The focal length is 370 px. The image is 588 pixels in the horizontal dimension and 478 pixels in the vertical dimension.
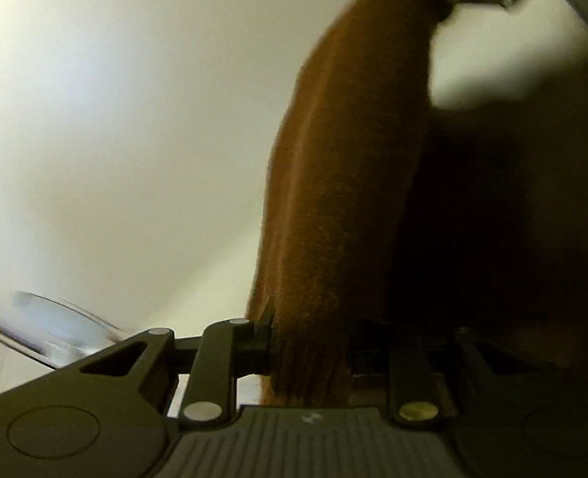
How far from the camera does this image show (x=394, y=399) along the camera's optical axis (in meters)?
0.07

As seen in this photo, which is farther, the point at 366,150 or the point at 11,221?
the point at 11,221

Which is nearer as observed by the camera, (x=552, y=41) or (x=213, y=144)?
(x=552, y=41)

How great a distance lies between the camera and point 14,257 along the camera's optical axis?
1123 mm

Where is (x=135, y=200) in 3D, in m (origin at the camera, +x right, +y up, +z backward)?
(-0.408, 0.095, -0.872)

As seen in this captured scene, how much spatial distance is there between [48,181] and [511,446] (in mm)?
1087

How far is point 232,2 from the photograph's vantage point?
1.710 ft

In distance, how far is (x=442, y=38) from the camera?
0.44 metres

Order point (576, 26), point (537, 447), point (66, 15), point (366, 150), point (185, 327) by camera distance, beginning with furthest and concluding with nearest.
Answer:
point (185, 327)
point (66, 15)
point (576, 26)
point (366, 150)
point (537, 447)

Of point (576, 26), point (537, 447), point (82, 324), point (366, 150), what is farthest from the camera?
point (82, 324)

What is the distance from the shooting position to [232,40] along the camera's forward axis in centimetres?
57.4

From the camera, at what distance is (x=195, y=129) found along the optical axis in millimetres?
714

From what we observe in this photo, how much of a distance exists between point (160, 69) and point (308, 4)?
0.31 m

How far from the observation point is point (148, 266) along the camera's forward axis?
106.8cm

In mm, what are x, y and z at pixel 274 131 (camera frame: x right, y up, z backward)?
(-40, 214, -706)

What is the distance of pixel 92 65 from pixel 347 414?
31.02 inches

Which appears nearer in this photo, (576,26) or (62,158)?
(576,26)

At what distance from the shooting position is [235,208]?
867 mm

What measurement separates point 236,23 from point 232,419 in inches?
25.17

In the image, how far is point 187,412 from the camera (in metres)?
0.06

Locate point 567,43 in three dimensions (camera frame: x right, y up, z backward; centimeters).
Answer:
(36.5, 25.9, -33.3)

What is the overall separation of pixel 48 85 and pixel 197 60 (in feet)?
1.24
